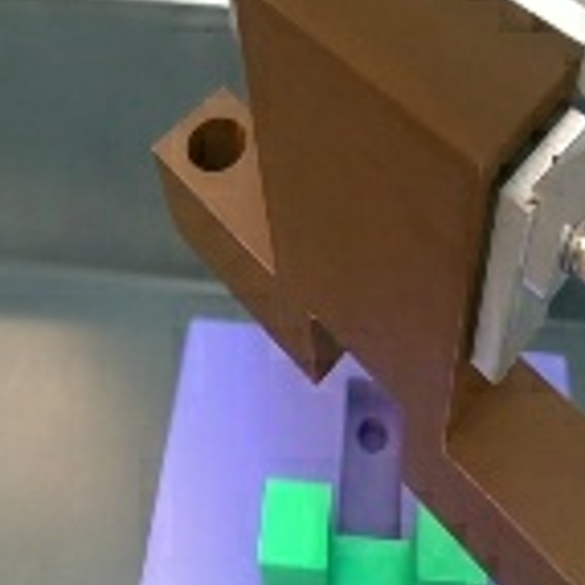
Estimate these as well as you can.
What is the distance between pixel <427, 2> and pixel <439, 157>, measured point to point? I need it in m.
0.026 metres.

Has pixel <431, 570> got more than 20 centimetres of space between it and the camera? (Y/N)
Y.

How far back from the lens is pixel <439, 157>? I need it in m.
0.104 metres.

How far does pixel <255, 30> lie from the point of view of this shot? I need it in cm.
12.9 centimetres.

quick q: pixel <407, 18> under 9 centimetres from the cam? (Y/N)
N.

